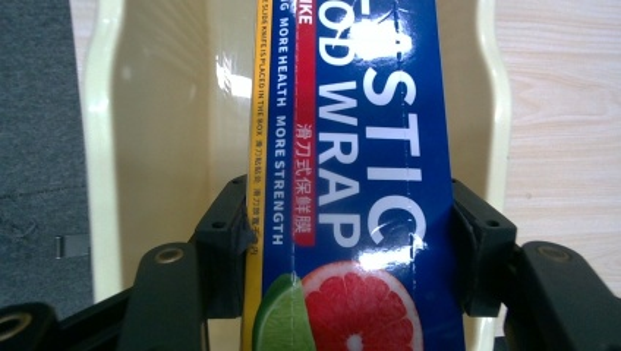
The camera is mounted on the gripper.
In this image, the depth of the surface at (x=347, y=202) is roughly 82 millimeters.
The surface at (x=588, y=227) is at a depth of 334 millimeters.
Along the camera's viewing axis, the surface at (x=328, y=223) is 81 millimeters out.
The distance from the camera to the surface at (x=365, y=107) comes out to 88 millimeters.
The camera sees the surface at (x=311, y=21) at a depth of 93 millimeters.
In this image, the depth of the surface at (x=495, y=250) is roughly 74 millimeters.
